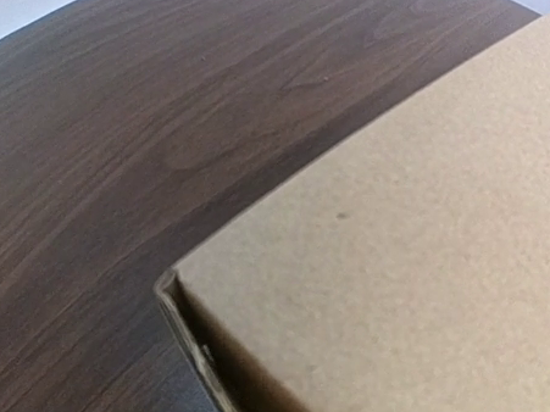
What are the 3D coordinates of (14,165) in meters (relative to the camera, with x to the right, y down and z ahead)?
(-0.140, -0.024, 0.191)

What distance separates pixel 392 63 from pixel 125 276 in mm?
215

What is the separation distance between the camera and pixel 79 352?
0.133 meters

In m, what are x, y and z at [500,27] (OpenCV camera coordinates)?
(0.216, -0.184, 0.339)

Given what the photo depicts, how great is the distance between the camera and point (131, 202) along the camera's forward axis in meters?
0.176

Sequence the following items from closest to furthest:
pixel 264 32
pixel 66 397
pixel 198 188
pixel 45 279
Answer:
1. pixel 66 397
2. pixel 45 279
3. pixel 198 188
4. pixel 264 32

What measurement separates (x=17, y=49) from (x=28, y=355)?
25.5cm

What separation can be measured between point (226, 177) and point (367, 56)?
0.146 meters

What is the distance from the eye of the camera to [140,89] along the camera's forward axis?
0.752 feet

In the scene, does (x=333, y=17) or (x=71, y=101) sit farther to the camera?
(x=333, y=17)

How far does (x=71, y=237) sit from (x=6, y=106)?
129 millimetres

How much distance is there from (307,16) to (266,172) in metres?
0.176

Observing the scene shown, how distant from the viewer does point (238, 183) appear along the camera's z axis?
0.606ft

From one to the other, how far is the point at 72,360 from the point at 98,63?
196 millimetres

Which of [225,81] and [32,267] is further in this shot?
[225,81]

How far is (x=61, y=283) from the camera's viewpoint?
0.491ft

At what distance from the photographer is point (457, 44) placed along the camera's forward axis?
29.6cm

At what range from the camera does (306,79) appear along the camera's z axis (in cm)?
24.1

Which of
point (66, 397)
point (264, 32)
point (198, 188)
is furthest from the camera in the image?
point (264, 32)

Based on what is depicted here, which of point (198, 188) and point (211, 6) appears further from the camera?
point (211, 6)

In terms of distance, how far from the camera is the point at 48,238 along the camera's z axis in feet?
0.534

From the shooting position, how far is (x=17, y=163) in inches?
7.51

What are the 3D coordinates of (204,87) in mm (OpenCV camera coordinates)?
(-42, -69, 232)
